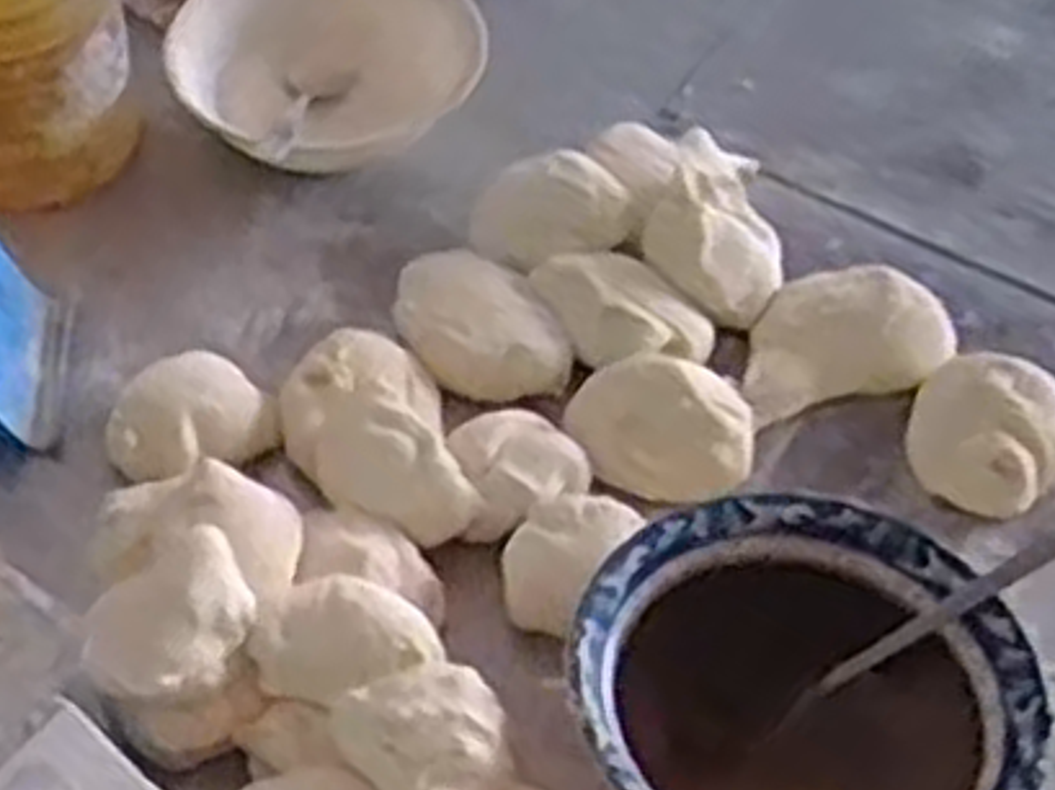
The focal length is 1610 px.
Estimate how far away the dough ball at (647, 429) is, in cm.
73.8
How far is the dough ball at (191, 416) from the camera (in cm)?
74.2
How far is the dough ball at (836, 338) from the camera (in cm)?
77.6
